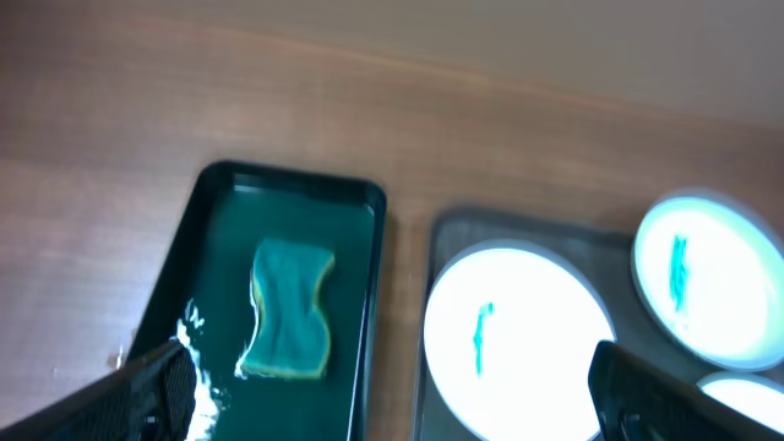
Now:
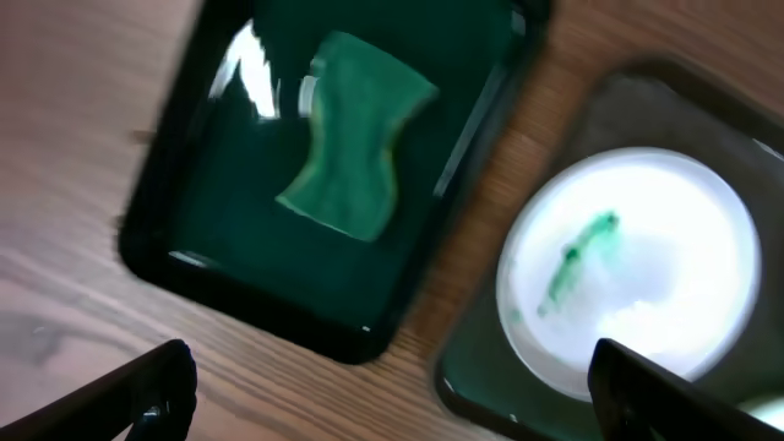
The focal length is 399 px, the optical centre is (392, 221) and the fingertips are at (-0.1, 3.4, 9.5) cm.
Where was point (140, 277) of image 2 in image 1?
out of view
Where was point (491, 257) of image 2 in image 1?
[418, 360]
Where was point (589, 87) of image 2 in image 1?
[429, 233]
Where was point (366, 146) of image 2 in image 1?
[299, 303]
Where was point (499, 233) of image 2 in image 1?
[416, 342]
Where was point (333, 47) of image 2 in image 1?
[260, 247]
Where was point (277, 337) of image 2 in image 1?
out of view
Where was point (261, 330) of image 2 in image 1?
out of view
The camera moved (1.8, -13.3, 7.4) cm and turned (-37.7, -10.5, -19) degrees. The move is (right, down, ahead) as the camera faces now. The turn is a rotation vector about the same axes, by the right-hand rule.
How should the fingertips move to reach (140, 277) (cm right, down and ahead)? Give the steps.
In image 1: out of view, so can't triangulate
Estimated depth: about 27.3 cm
Right of the camera: about -17.5 cm
Down from the camera: about 3.9 cm
From the fingertips = (right, down, depth) - fingertips = (-17.5, 3.9, 27.3) - (-0.1, 3.4, 9.5) = (-17.4, 0.5, 17.8) cm
Is that point where the fingertips would close? no
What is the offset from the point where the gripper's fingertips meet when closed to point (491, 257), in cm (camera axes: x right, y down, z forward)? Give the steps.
In image 1: (418, 360)
Lens distortion: small
With the camera's turn undone = (418, 360) rotated by (37.7, 10.5, 19) degrees = (491, 106)
Shift in y = 106 - 257 = -151 px
Pixels from centre = 106 - 221 = -115 px
Depth = (focal length * move down - pixels from centre * move ahead) / shift = (399 * (-13.3) - (-115) * 7.4) / (-151) = (-5306.7 - (-851)) / (-151) = -4455.7 / (-151) = 29.5 cm
Right of the camera = (x - centre x) * depth / focal length = (491 - 392) * 29.5 / 399 = 7.3 cm
Down from the camera = (y - centre y) * depth / focal length = (257 - 221) * 29.5 / 399 = 2.7 cm
From the fingertips = (right, down, depth) - fingertips = (7.3, 2.7, 29.5) - (-0.1, 3.4, 9.5) = (7.4, -0.7, 20.0) cm
Is that point where the fingertips would close? no
